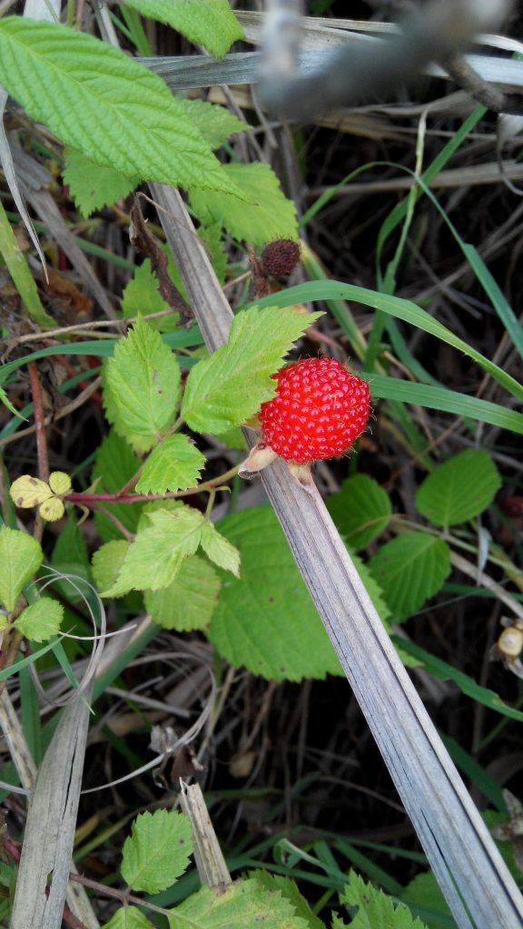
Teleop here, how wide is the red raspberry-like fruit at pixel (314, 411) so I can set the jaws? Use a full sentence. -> The real width of the red raspberry-like fruit at pixel (314, 411) is roughly 18 millimetres.
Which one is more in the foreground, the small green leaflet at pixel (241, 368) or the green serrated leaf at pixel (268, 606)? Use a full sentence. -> The small green leaflet at pixel (241, 368) and the green serrated leaf at pixel (268, 606) differ in depth, and the closer of them is the small green leaflet.
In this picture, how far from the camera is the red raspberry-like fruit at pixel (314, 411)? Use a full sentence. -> The distance between the lens and the red raspberry-like fruit at pixel (314, 411) is 158 millimetres.
